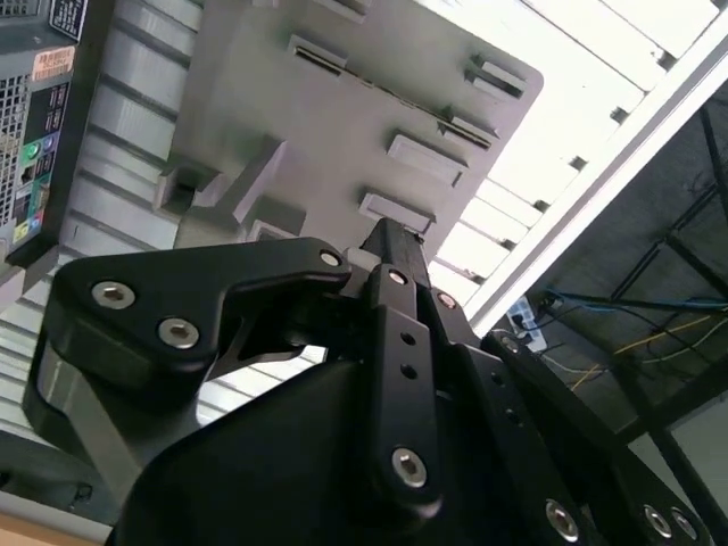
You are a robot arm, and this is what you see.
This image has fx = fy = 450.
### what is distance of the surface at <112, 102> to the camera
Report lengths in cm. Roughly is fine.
approx. 32 centimetres

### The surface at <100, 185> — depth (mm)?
approx. 351 millimetres

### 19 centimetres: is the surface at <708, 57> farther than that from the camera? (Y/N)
Y

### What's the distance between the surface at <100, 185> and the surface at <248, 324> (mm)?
approx. 320 millimetres

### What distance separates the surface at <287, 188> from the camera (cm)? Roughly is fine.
approx. 34 centimetres

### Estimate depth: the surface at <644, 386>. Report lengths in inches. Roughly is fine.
approx. 59 inches

